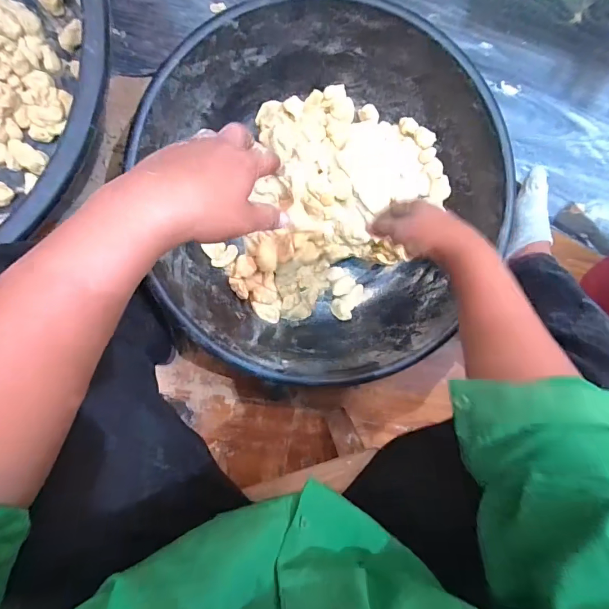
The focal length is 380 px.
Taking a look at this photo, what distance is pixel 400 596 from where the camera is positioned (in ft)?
0.754

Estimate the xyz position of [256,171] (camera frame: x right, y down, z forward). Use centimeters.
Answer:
(-3.5, -9.6, 27.6)

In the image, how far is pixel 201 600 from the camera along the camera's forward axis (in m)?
0.194

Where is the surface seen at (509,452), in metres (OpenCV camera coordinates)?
(0.149, 0.108, 0.282)

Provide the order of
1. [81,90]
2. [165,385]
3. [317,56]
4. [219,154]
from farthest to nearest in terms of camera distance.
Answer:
[165,385] → [317,56] → [81,90] → [219,154]

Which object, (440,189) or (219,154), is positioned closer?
(219,154)

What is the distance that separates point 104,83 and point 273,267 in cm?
34.4

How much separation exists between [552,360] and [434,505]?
0.243 meters

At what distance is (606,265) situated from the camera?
0.754 metres

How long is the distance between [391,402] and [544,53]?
28.81 inches

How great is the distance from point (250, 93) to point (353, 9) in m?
0.202

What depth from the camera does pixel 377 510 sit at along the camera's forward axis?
0.458 meters

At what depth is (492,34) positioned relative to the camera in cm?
71.0

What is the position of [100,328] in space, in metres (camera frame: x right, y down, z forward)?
(-0.120, 0.014, 0.226)

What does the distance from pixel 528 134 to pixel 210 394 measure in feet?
2.546

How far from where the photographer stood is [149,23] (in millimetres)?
652

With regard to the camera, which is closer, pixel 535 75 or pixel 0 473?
pixel 0 473

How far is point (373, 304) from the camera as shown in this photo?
0.719 m

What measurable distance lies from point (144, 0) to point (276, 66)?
26.0cm

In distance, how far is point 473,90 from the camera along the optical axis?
0.553 metres

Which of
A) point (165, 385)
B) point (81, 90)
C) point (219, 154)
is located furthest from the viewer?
point (165, 385)

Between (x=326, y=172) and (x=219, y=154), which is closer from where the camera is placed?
(x=219, y=154)

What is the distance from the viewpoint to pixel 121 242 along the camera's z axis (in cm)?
21.2
